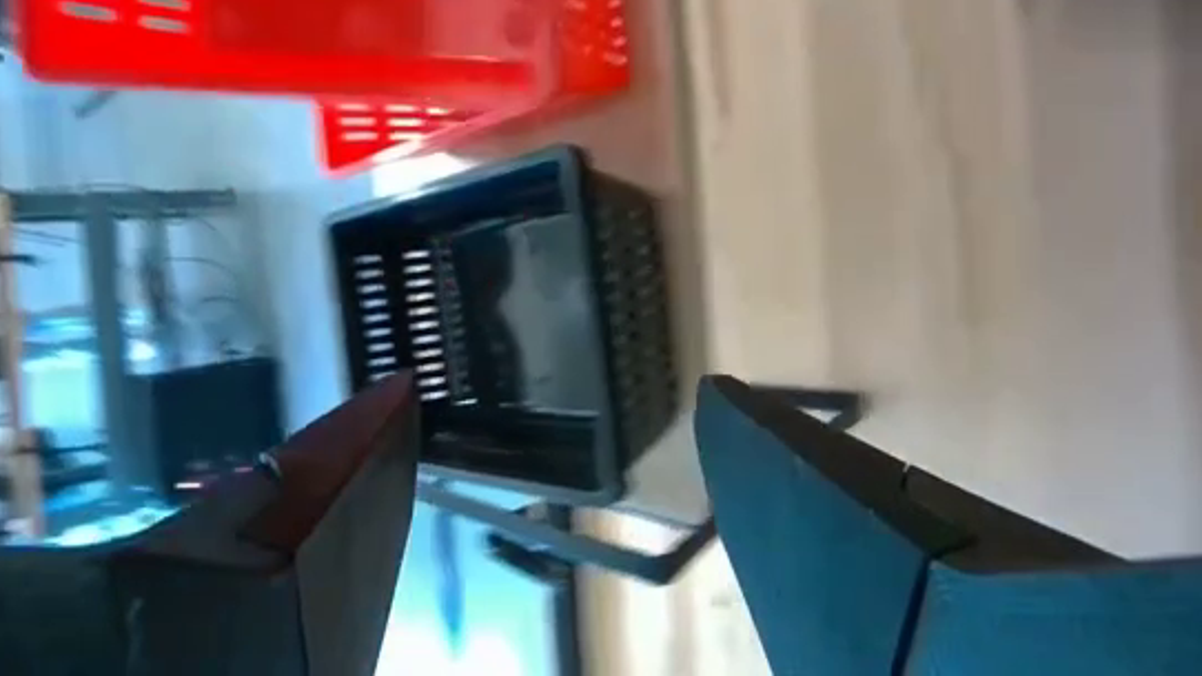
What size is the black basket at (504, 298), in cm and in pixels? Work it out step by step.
Real span: about 11.4 cm
Edges: (484, 166), (531, 491)
Span in the image = sqrt((531 - 484)^2 + (491 - 166)^2) = 328 px
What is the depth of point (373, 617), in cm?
8.0
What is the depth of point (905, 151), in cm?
33.5
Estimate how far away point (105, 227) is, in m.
2.756
